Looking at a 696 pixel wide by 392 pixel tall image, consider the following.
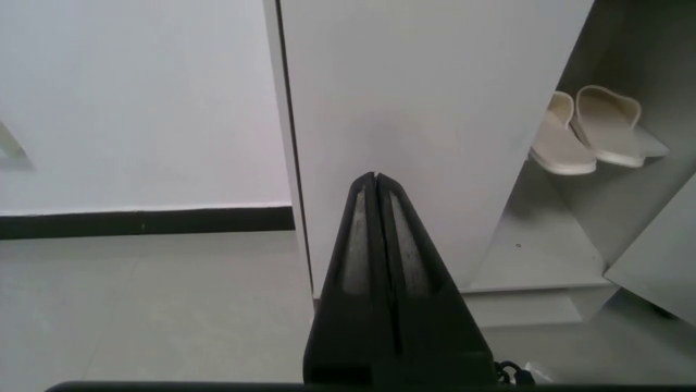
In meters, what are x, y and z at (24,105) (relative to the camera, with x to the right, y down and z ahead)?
(-0.531, -0.156, 0.589)

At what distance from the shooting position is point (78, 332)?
0.639 m

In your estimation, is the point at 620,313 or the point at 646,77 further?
the point at 620,313

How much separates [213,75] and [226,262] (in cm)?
37.3

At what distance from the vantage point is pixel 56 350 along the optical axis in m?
0.618

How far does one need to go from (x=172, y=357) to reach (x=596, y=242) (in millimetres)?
738

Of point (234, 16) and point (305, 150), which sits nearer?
point (305, 150)

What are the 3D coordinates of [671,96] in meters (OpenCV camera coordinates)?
(0.413, -0.131, 0.454)

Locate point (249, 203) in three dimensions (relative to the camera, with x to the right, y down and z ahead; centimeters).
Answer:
(-20.4, 0.7, 75.3)

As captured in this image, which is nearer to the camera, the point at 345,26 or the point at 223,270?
the point at 345,26

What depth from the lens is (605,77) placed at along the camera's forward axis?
1.842 ft

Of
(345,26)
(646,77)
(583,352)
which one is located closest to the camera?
(345,26)

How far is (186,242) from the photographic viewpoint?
0.780m

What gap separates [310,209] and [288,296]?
0.353m

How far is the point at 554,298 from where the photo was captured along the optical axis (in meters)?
0.665

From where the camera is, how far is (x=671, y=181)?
0.448 meters

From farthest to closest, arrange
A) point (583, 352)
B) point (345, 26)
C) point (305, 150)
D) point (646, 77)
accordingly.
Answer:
point (583, 352) > point (646, 77) > point (305, 150) > point (345, 26)

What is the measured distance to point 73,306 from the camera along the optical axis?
676mm

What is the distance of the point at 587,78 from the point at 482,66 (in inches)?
16.26

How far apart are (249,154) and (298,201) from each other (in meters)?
0.335

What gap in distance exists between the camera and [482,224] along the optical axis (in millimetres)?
436

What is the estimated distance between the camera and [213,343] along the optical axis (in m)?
0.625

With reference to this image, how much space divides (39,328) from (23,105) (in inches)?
15.49
